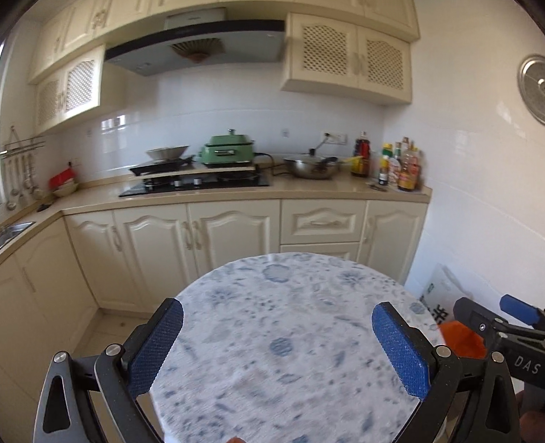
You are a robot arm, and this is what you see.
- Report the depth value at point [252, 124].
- ~137.7 centimeters
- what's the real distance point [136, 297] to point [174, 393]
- ~111.6 centimeters
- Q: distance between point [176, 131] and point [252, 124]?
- ~50.4 centimeters
